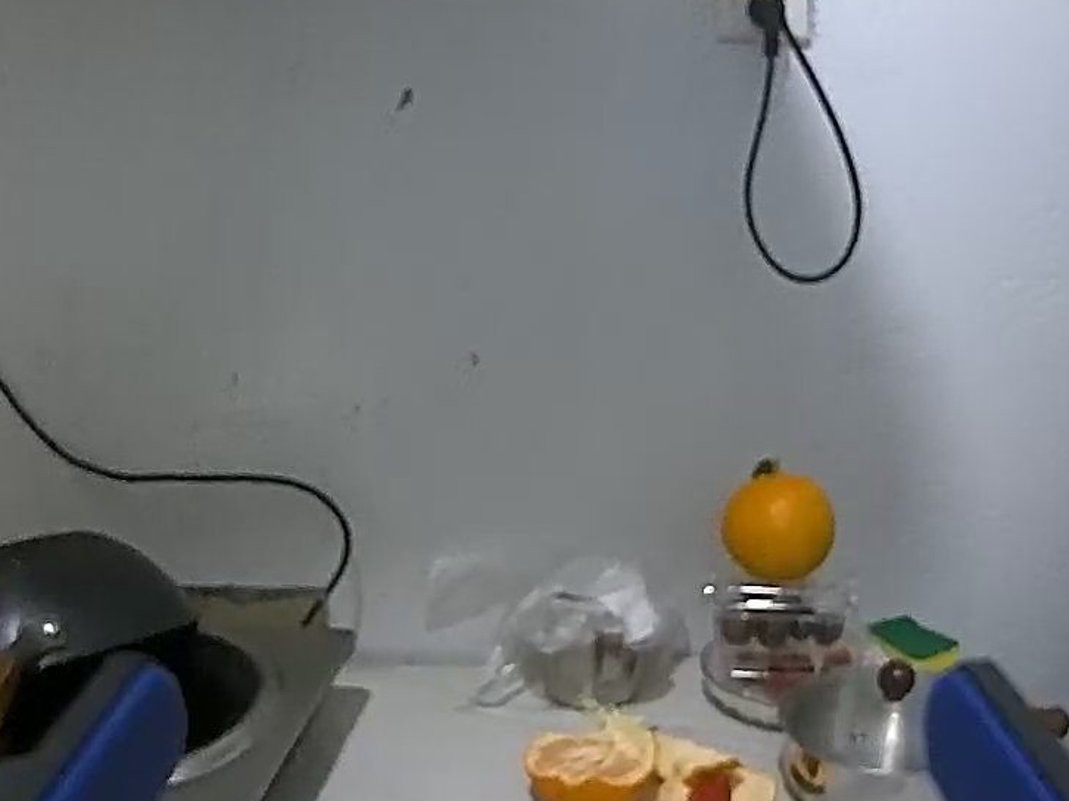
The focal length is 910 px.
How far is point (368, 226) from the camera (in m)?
0.804
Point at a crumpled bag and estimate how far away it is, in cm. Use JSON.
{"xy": [591, 629], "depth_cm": 73.5}
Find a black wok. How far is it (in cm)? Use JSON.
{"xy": [36, 616], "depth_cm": 57.3}
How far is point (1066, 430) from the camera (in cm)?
86.3
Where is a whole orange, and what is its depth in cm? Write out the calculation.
Pixel: (779, 523)
Endpoints: (740, 570), (818, 485)
Span in the image = sqrt((818 - 740)^2 + (570 - 485)^2) = 115 px
Physical span ≈ 9.4 cm
Depth = focal length * physical span / span in the image = 910 * 9.4 / 115 = 74.4 cm
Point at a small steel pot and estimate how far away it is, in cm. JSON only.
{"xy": [857, 744], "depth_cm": 58.4}
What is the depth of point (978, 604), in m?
0.890
